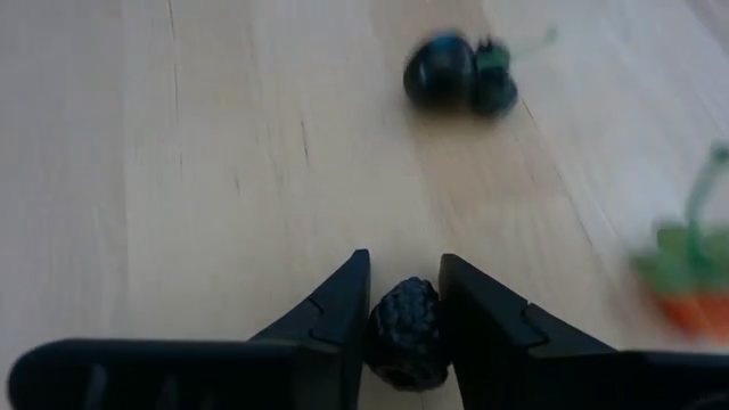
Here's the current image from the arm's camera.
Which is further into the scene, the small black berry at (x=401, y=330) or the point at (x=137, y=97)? The point at (x=137, y=97).
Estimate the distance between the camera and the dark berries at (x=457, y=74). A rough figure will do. 4 inches.
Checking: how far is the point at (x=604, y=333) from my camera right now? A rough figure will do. 4 inches.
